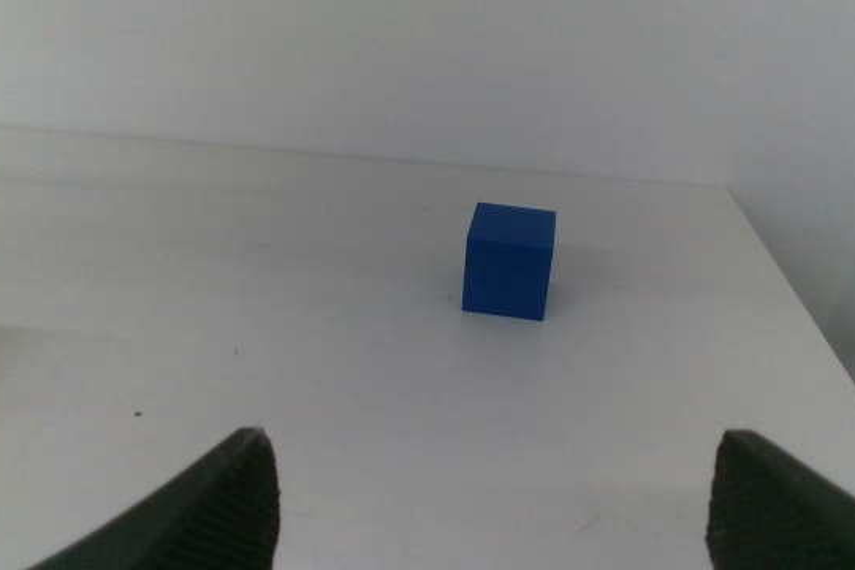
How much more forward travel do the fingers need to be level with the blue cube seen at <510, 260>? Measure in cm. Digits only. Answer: 30.0
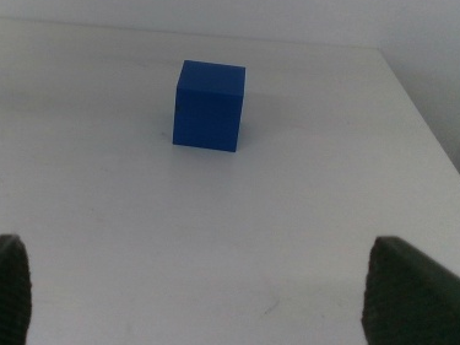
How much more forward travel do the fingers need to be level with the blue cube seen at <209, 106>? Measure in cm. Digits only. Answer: 30.0
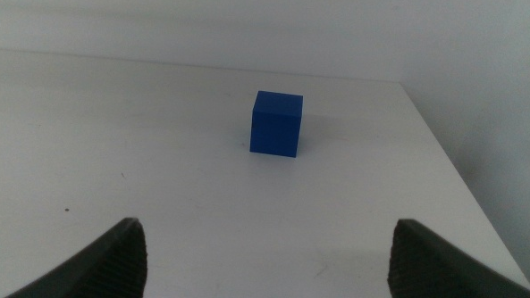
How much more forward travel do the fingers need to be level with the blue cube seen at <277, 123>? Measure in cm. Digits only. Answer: 30.0
